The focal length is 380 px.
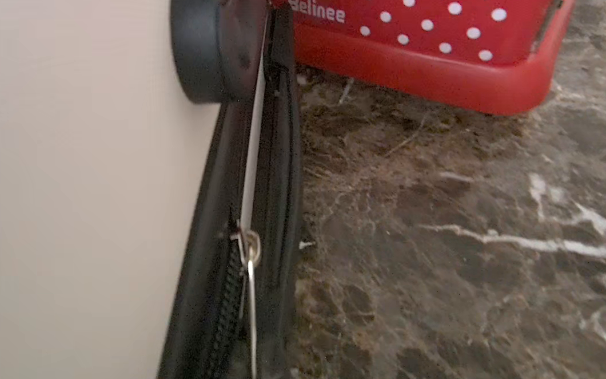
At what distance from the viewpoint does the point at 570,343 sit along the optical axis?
197mm

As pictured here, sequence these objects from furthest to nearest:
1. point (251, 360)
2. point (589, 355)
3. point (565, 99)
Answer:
point (565, 99), point (589, 355), point (251, 360)

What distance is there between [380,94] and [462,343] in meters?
0.15

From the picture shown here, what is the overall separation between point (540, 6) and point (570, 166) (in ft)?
0.29

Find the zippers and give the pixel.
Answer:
(222, 316)

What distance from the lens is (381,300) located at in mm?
211

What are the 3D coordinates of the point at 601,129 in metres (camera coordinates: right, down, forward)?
(0.173, -0.036, 0.248)

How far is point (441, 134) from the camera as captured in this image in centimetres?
25.6

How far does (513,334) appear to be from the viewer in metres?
0.20

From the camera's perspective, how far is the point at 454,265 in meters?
0.22

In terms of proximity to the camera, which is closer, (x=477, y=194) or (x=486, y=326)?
(x=486, y=326)

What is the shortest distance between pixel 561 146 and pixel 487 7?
95mm

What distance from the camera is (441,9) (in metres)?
0.21

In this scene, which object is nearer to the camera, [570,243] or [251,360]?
[251,360]

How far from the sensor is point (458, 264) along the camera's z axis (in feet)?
0.71

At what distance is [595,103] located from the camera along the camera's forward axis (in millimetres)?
258

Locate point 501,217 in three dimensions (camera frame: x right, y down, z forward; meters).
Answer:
(0.105, 0.012, 0.227)

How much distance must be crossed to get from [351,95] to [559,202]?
0.13m
